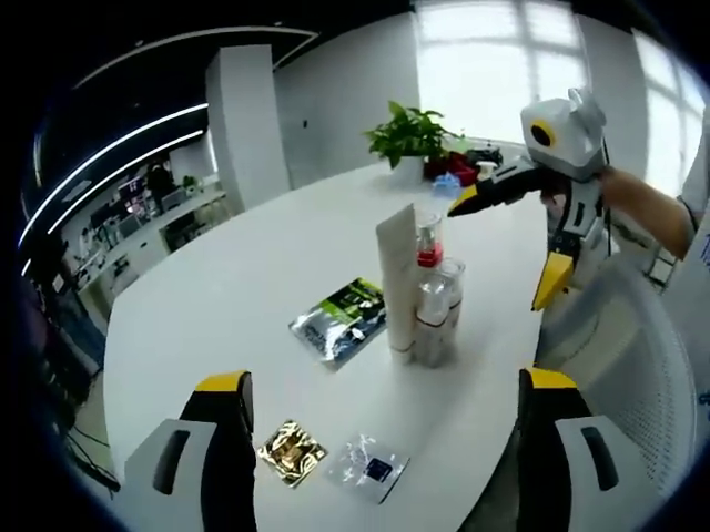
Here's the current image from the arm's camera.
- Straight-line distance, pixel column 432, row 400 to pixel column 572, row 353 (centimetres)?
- It's about 19.4 cm.
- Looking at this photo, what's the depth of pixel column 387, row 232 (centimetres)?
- 17.1 cm from the camera.
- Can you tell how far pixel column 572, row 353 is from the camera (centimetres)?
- I'd estimate 20.9 cm.
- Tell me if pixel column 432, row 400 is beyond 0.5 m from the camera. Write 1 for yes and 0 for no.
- 0
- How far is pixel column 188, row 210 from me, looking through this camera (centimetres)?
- 164.5 cm or so.
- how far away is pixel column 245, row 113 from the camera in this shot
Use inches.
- 70.8 in or so.
